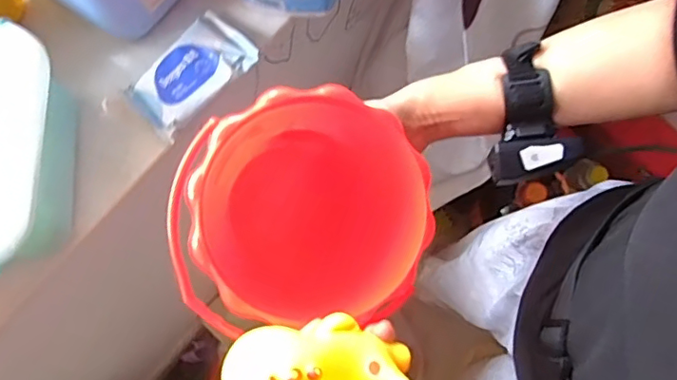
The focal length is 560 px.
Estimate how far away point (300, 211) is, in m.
0.327
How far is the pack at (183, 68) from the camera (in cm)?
56.1
